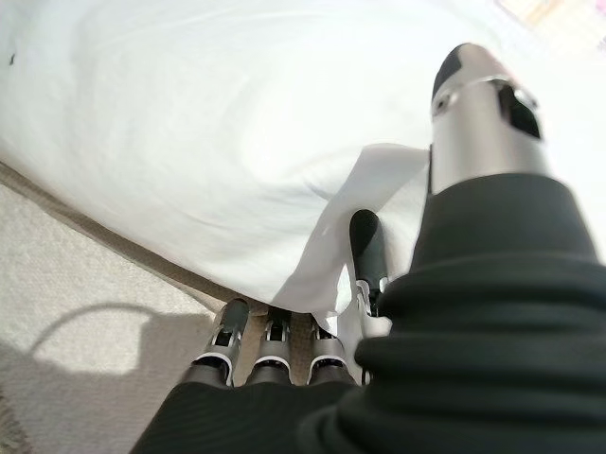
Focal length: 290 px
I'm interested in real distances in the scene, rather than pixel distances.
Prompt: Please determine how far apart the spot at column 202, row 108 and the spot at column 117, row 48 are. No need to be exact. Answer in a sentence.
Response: I get 5 centimetres.

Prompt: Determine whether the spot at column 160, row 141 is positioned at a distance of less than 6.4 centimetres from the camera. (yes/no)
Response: No.

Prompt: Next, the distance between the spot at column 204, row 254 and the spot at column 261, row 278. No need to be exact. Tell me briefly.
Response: approx 3 centimetres

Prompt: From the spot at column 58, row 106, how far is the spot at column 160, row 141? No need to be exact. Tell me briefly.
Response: About 6 centimetres apart.

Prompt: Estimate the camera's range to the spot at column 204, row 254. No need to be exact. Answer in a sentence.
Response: I'd estimate 15 centimetres.

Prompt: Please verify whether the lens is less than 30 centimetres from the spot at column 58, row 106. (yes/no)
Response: Yes.

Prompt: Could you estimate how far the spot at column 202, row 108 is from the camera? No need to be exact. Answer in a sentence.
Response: Its depth is about 14 centimetres.

